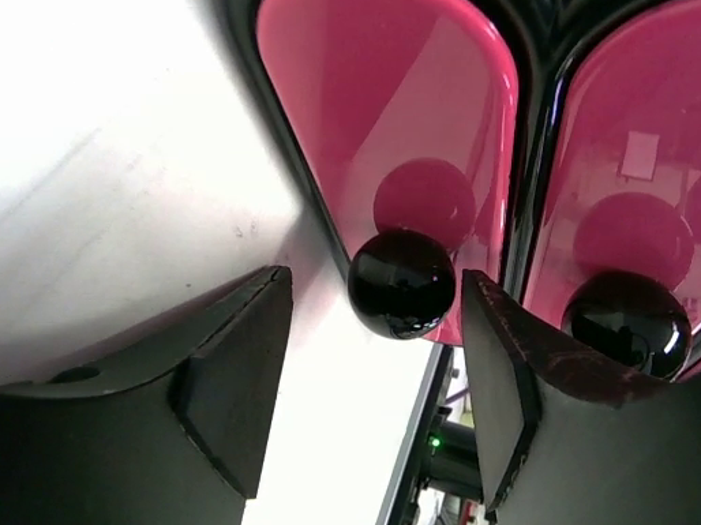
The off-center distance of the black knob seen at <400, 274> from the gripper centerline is 0.7 cm to the right.
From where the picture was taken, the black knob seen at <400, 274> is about 13.3 cm away.
